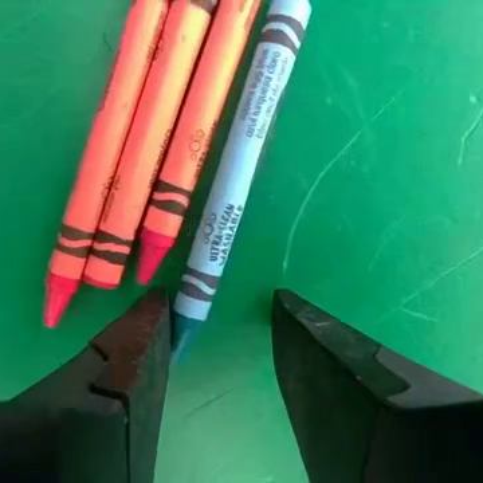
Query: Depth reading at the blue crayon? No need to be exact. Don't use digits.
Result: Four inches
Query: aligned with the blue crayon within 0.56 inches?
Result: Nope
